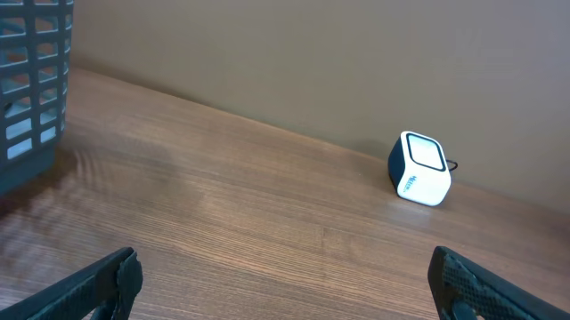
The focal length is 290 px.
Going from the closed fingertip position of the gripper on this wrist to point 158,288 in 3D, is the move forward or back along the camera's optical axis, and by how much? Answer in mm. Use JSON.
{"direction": "forward", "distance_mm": 155}

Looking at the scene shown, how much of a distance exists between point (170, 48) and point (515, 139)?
736 mm

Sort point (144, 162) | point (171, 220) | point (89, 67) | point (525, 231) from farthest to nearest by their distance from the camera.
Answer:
1. point (89, 67)
2. point (525, 231)
3. point (144, 162)
4. point (171, 220)

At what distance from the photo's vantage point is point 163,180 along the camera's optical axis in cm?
37.2

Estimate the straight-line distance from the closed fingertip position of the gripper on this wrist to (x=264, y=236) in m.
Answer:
0.254

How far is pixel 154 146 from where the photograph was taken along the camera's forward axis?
0.429m

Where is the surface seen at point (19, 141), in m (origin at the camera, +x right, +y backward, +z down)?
(-0.250, -0.268, -0.018)

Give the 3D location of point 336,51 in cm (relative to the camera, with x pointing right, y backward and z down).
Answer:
(9.6, -54.9, -21.0)

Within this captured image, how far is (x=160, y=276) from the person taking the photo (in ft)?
0.856

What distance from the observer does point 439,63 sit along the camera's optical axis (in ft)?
1.784

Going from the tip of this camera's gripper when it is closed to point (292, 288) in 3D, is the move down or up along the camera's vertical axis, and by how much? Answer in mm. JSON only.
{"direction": "down", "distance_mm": 95}

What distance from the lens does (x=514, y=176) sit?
0.646m

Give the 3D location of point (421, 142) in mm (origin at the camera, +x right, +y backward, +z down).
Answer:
(258, -547, -35)

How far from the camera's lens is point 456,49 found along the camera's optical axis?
20.83 inches

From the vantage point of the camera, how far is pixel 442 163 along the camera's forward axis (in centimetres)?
52.6

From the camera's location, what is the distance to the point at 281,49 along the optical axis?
55.7cm

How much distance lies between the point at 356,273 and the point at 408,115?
1.274 ft

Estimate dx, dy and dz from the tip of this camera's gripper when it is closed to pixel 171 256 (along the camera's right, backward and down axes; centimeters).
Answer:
(-11.1, -18.5, 5.9)

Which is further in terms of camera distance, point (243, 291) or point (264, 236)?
point (264, 236)

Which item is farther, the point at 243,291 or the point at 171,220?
the point at 171,220

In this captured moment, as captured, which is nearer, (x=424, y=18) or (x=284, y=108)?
(x=424, y=18)

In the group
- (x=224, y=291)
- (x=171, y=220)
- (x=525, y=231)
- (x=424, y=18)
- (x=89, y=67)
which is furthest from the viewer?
(x=89, y=67)

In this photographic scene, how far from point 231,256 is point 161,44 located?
46.9 cm

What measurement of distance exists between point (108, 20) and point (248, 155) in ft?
1.297

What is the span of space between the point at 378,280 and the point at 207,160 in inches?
11.29

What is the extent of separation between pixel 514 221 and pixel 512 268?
18.5 centimetres

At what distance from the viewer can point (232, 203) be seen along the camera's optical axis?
1.228 feet
